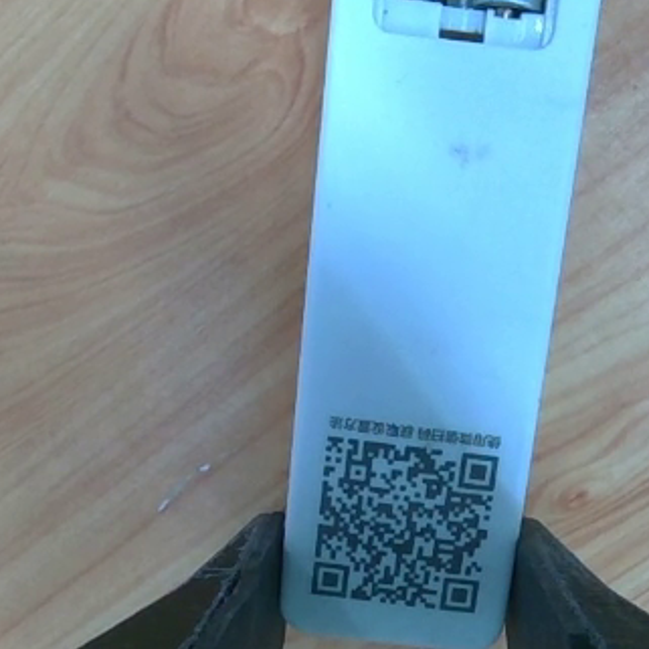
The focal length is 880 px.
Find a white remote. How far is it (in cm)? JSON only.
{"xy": [461, 23], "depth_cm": 11.1}
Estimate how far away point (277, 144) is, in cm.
13.7
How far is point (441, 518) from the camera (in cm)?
12.9
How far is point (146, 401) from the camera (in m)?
0.147
